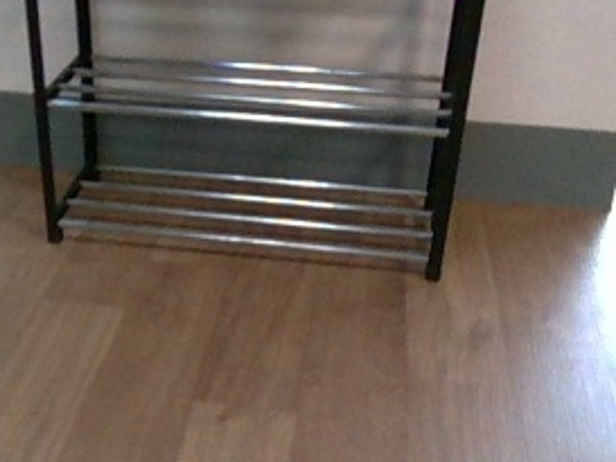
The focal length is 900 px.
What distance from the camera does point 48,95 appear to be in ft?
3.81

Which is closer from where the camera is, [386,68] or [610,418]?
[610,418]

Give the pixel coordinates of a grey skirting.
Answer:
[553,167]

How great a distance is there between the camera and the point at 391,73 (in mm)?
1216

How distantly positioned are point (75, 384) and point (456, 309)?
453mm

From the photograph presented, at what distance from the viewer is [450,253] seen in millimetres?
1200

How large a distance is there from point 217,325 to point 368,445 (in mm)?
245

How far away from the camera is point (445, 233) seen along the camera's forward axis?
3.780 feet

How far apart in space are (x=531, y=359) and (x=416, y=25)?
45.3cm

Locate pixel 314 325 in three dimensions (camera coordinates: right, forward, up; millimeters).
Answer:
(6, 1029, -108)

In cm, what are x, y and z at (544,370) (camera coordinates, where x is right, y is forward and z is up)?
(24.8, 97.9, -14.9)

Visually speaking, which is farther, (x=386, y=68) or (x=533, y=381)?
(x=386, y=68)

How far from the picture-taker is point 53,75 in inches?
48.83

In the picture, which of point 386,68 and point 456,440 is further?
point 386,68

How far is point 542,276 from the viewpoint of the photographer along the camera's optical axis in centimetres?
116.0

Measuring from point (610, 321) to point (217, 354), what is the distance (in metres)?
0.46

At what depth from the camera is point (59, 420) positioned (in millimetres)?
853

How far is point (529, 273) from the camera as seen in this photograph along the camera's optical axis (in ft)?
3.82

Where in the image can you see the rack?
[249,95]
